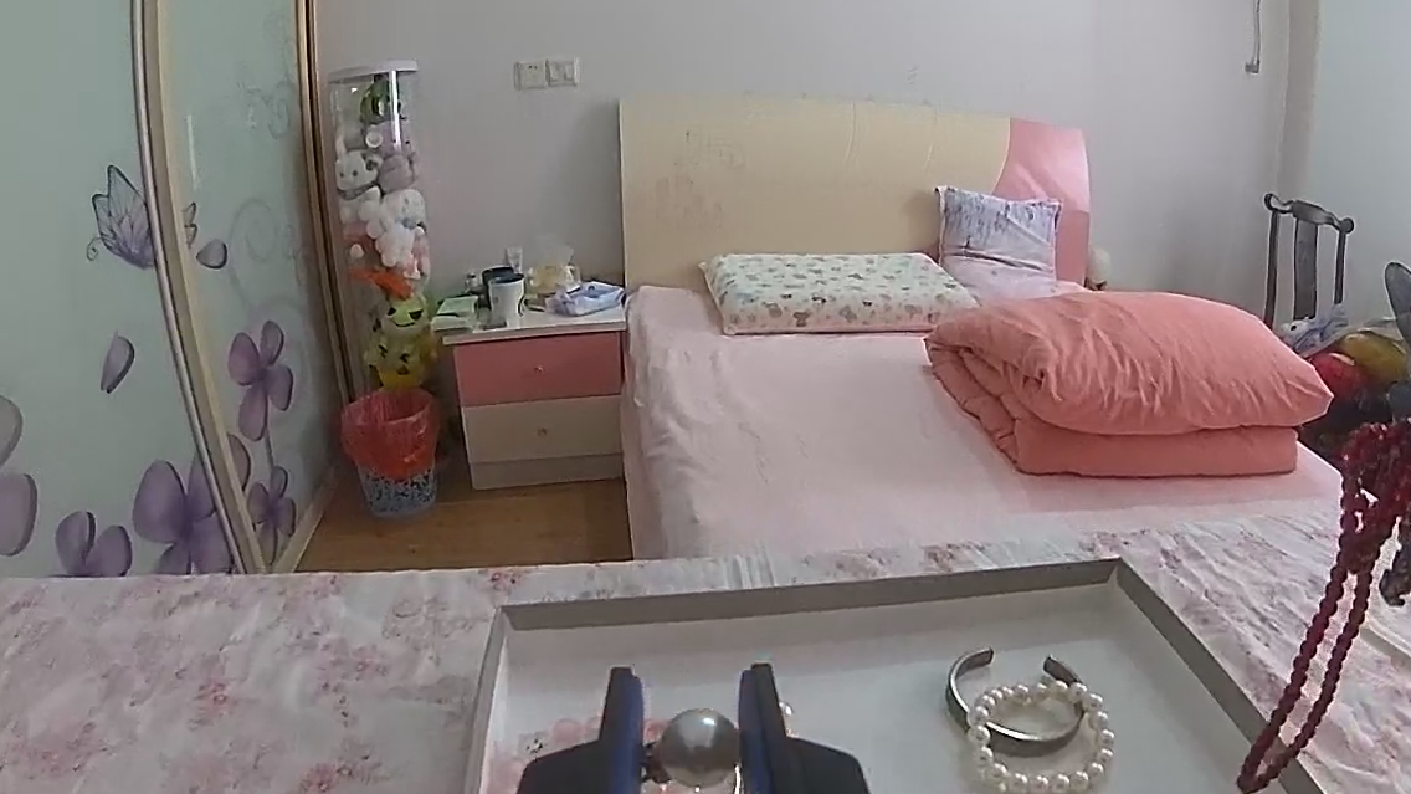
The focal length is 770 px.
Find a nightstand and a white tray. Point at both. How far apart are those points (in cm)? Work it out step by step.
Nightstand: at (539, 387), depth ≈ 192.9 cm
White tray: at (863, 656), depth ≈ 35.2 cm
Gap across the image ≈ 60.5 cm
Depth gap = 192.9 − 35.2 = 157.7 cm
Total distance = √(gap across the image² + depth gap²) = √(60.5² + 157.7²) = 168.9 cm
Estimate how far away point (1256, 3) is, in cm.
183.9
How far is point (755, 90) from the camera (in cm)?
195.5
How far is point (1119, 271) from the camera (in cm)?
232.0
